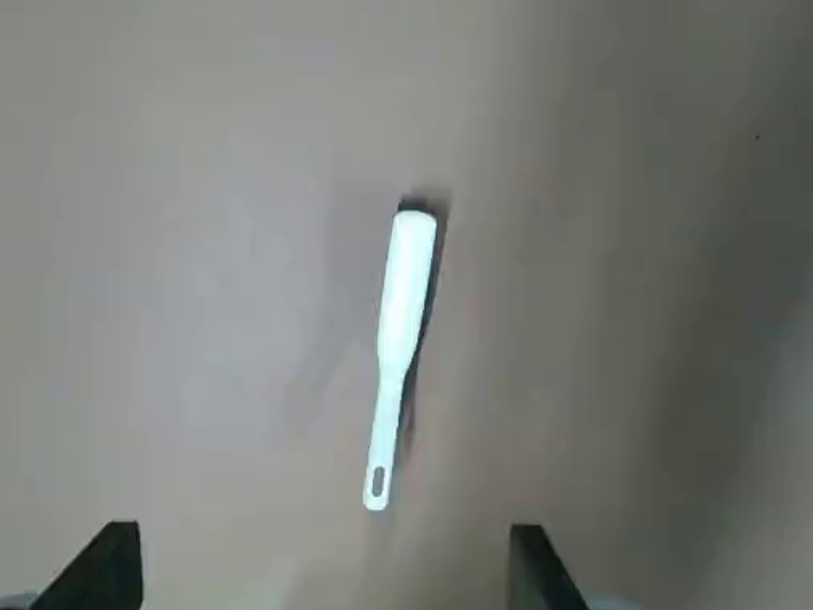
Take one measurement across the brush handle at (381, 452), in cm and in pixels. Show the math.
Physical size ≈ 12.6 cm
Endpoints: (373, 510), (393, 375)
Size in pixels = sqrt((393 - 373)^2 + (510 - 375)^2) = 136 px
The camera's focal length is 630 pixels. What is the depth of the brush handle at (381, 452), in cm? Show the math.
Distance = focal length * physical size / size in pixels = 630 * 12.6 / 136 = 58.4 cm
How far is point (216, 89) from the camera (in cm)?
58.0
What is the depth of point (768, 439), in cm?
63.5
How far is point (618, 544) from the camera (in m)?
0.67
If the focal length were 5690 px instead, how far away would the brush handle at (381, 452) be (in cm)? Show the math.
Distance = focal length * physical size / size in pixels = 5690 * 12.6 / 136 = 527.2 cm
